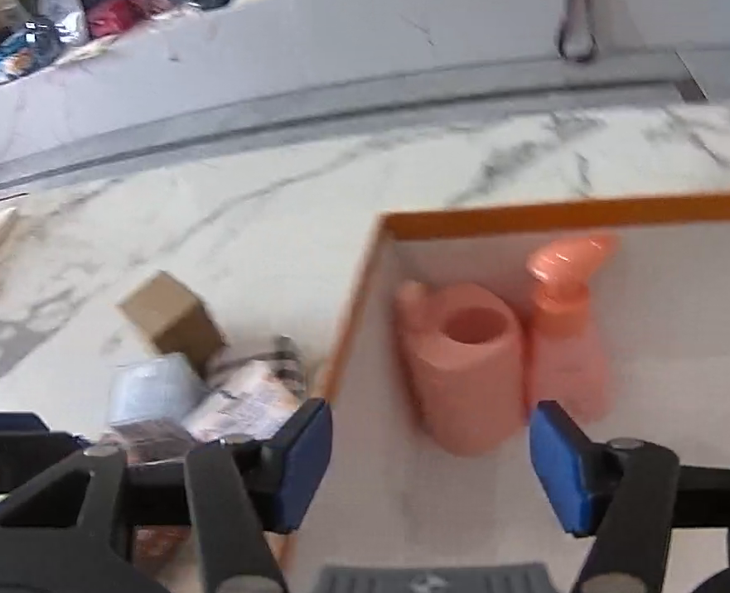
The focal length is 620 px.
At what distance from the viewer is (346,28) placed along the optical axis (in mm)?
1640

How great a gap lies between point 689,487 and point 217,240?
1.621 feet

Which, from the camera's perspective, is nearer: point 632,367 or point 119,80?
point 632,367

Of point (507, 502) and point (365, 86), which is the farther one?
point (365, 86)

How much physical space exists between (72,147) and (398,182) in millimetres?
1902

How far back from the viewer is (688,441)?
0.909 feet

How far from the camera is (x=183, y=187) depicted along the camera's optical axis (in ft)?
2.057

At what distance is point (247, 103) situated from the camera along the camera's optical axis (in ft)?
6.055

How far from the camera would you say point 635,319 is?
0.977ft

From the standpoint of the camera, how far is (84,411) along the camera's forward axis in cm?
41.6

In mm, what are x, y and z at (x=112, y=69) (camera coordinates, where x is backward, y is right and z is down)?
(-1851, -856, -733)

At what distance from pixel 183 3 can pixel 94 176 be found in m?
0.649

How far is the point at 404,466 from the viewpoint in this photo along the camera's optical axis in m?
0.296

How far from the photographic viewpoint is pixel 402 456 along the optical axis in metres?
0.293

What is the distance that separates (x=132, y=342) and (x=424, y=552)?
286 millimetres

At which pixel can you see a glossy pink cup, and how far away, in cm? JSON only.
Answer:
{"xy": [464, 366], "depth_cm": 26.8}

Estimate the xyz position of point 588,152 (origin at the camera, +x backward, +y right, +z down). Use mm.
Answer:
(-491, 187, -121)

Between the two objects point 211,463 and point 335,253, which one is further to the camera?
point 335,253
